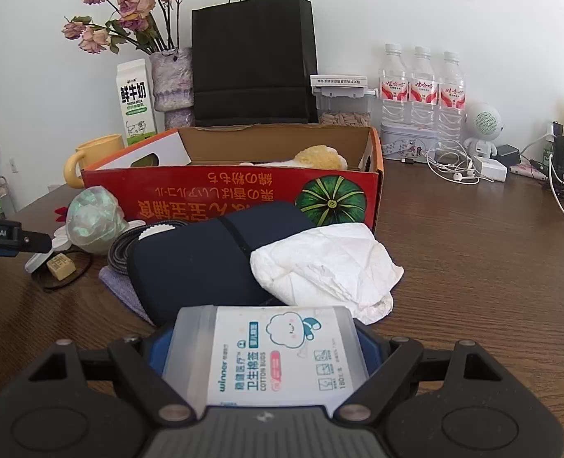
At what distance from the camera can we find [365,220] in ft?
0.82

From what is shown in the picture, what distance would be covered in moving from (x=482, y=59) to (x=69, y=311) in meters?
0.79

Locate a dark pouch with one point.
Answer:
[208, 258]

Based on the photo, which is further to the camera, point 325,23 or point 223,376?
point 325,23

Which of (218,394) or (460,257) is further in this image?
(460,257)

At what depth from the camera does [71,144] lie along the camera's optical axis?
95.4cm

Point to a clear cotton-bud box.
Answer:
(266, 359)

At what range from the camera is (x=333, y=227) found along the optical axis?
23.0 centimetres

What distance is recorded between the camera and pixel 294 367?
0.09 m

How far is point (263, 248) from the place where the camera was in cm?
19.1

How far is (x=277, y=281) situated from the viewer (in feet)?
0.58

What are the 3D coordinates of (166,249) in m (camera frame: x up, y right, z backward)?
(-0.012, -0.072, -0.183)

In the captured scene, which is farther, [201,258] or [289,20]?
[289,20]

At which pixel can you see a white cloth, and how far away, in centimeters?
(328, 262), 19.6 centimeters

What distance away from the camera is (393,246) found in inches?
10.61

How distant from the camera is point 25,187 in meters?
1.19

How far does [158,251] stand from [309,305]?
0.10 m

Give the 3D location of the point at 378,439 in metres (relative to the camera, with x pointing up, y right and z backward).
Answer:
(-0.039, 0.019, -0.045)

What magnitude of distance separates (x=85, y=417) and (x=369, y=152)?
1.234 feet

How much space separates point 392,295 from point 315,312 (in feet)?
0.39
